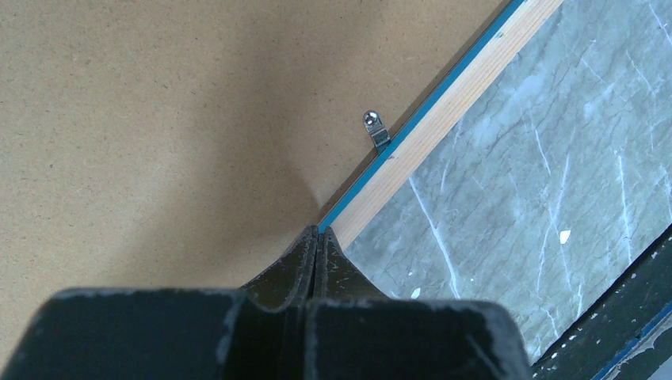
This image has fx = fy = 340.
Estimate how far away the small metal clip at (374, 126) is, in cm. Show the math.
Physical size ≈ 1.8 cm
Opposite edges: (367, 112), (385, 146)
Apparent size = √((385 - 367)² + (146 - 112)²) = 38 px
Distance from the camera = focal length × physical size / apparent size = 340 × 1.8 / 38 = 16.1 cm
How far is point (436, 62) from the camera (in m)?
0.151
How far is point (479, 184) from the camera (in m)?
0.188
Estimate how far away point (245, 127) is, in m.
0.139
